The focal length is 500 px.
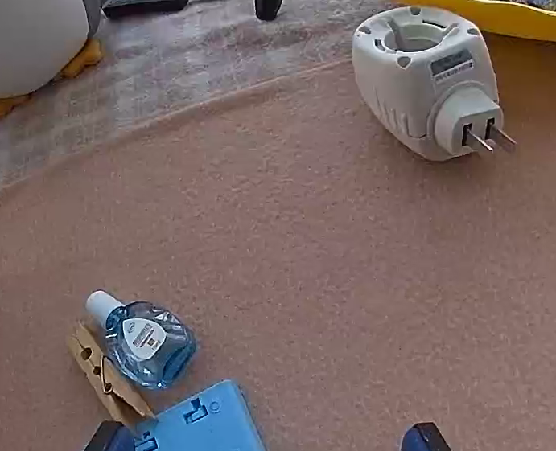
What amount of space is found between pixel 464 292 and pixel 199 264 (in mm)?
112

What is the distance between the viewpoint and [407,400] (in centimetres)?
16.6

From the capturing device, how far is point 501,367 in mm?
163

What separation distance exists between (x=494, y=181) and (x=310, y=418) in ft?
0.41

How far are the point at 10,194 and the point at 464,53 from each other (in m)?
0.26

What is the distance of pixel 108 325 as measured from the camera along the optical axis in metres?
0.20

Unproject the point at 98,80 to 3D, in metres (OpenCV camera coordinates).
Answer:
(-0.119, -0.101, 0.312)

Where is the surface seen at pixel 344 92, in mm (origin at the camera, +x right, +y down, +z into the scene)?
(34, -69, 248)

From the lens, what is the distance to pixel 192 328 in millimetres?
201

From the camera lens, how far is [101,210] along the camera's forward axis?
24.7 centimetres

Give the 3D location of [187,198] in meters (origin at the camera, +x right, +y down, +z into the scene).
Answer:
(-0.043, -0.014, 0.236)

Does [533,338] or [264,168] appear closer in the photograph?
[533,338]

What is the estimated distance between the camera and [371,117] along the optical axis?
0.23m

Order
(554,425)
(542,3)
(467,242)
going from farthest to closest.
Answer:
(542,3) > (467,242) > (554,425)

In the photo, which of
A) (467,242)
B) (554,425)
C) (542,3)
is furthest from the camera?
(542,3)

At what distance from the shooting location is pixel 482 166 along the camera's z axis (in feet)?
0.68

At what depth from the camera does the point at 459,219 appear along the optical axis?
0.20 meters

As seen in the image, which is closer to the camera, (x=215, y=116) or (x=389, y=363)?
(x=389, y=363)

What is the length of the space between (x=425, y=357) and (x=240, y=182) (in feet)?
0.38

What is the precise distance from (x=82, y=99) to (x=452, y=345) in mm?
269

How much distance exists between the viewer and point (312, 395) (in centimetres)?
17.5

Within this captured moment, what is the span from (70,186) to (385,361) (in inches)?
7.62

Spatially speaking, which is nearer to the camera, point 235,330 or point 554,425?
point 554,425
